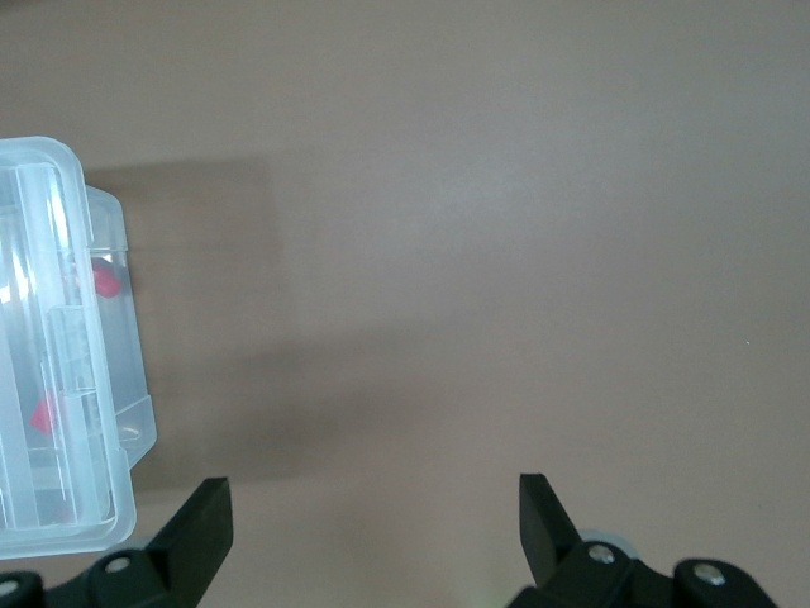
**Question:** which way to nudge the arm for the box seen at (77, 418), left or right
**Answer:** left

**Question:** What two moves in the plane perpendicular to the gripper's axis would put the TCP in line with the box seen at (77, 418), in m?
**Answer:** left: 0.311 metres; down: 0.087 metres

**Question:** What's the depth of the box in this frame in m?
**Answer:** 0.476 metres

